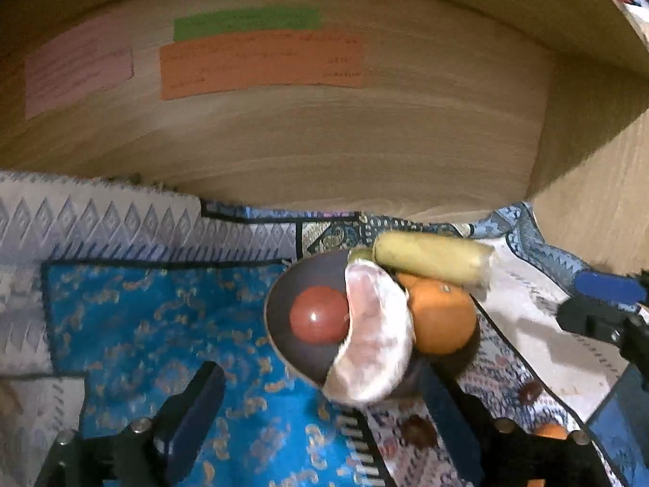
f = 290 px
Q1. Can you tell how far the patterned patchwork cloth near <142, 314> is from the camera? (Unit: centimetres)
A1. around 21.7 cm

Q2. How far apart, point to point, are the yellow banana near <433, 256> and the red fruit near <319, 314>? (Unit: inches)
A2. around 3.9 in

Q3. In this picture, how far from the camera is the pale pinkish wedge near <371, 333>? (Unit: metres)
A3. around 0.195 m

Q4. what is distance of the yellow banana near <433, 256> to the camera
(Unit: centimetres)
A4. around 21.5 cm

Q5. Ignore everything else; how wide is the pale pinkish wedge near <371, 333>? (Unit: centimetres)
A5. around 4.7 cm

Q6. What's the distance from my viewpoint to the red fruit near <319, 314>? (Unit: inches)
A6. around 8.4 in

